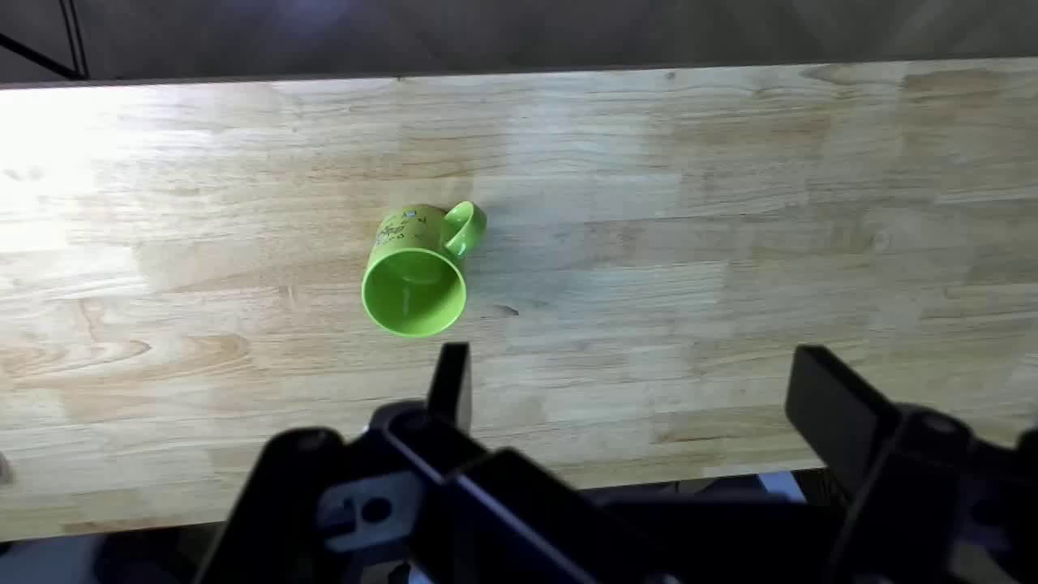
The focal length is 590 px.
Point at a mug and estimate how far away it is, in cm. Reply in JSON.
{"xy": [413, 276], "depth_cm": 57.5}
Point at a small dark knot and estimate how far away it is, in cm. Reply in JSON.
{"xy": [506, 311], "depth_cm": 61.8}
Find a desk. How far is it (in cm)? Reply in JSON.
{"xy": [616, 244], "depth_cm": 59.1}
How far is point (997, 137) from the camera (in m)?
0.573
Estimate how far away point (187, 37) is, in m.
1.224
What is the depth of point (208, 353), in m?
0.609
